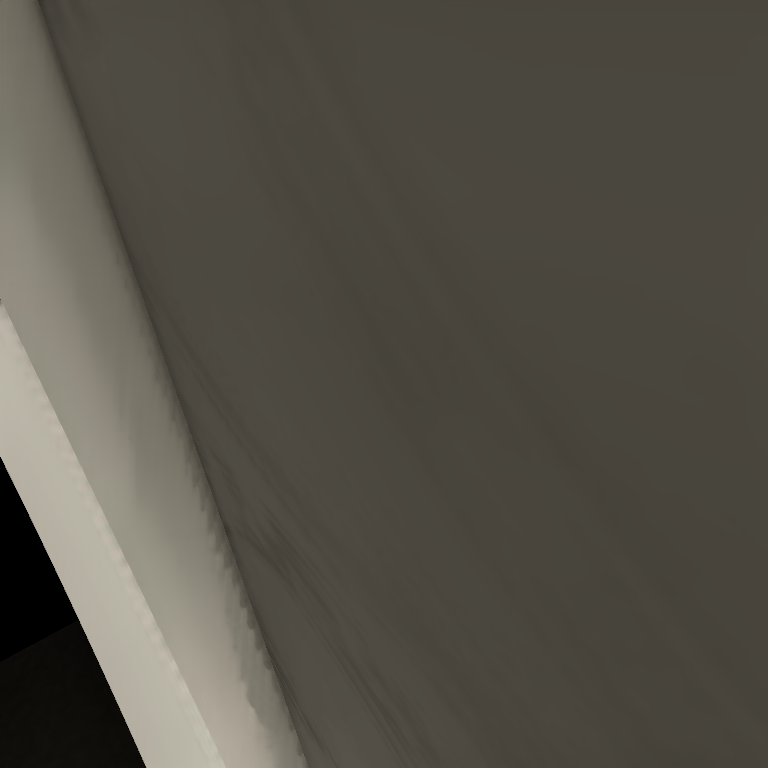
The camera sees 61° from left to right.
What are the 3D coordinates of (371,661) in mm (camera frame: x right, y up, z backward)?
(-12, -275, -647)

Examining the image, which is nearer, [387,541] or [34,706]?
[387,541]

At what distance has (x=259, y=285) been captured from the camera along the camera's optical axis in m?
0.479

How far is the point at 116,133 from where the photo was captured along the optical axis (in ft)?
2.138

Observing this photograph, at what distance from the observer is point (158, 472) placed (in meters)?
1.012

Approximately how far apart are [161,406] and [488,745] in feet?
2.255

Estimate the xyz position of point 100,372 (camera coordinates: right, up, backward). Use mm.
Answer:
(-391, 16, -900)

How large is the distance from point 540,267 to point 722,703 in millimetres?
173

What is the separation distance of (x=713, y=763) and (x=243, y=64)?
1.306 ft

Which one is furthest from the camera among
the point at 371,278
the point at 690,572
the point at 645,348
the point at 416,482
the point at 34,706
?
the point at 34,706

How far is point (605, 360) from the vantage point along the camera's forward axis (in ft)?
0.722

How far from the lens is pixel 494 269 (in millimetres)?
249

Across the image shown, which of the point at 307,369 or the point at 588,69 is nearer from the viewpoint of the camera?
the point at 588,69

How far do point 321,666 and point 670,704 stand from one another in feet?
2.286

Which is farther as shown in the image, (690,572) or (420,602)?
(420,602)

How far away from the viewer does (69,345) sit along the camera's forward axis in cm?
86.2

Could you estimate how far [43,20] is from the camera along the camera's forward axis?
28.11 inches

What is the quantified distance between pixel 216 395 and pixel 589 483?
0.569 meters

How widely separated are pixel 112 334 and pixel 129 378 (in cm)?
7.1

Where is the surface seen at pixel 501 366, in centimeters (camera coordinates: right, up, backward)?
(4.9, 0.7, -27.0)

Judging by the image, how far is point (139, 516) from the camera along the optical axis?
3.355 ft

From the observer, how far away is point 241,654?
127.2 cm

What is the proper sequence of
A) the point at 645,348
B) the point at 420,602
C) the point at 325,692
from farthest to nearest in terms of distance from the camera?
the point at 325,692 > the point at 420,602 > the point at 645,348
